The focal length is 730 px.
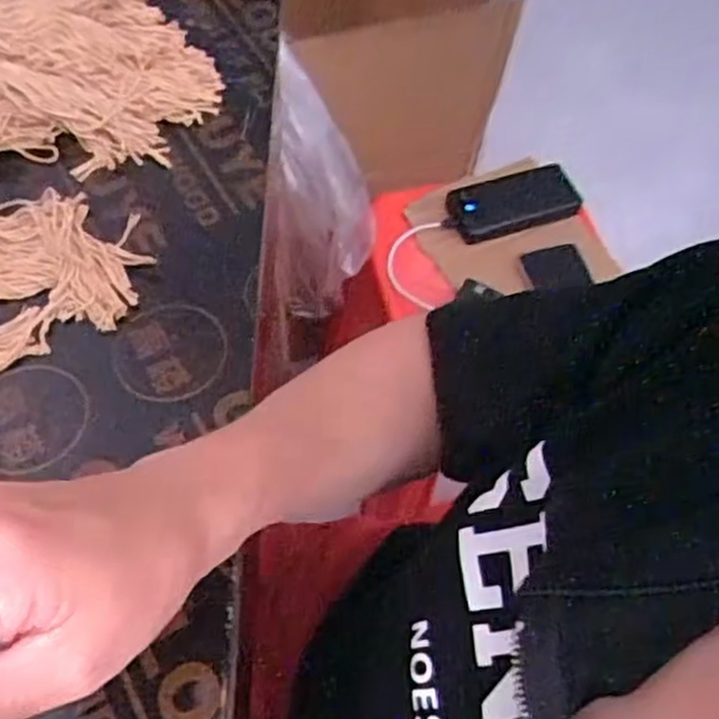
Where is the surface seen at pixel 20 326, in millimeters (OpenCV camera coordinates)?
(-193, -19, 418)

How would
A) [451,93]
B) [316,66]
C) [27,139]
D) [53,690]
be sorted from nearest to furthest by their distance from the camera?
[53,690]
[27,139]
[316,66]
[451,93]

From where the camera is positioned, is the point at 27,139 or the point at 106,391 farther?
the point at 27,139

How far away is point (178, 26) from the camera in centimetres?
53.9

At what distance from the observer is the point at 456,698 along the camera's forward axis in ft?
0.937

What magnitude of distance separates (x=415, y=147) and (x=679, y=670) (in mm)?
824

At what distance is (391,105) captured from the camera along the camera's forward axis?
0.869m

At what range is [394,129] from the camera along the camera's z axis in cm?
90.8

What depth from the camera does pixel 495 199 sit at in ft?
2.966

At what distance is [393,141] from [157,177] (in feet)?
1.646

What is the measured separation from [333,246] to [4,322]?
1.232ft

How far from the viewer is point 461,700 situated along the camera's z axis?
28.4cm

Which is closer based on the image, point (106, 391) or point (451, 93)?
point (106, 391)

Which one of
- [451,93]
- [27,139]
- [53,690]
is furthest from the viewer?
[451,93]

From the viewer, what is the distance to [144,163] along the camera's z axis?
19.13 inches

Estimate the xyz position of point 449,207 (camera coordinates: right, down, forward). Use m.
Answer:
(0.110, -0.185, 0.895)

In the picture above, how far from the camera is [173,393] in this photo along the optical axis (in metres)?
0.404

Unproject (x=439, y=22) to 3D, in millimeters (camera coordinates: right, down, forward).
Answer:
(85, -358, 779)

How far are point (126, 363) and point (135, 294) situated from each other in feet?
0.148

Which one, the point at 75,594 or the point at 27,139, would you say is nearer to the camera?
the point at 75,594

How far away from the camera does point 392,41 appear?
2.534 ft

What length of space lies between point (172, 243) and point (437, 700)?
30.1 cm

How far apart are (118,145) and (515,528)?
36.0 centimetres
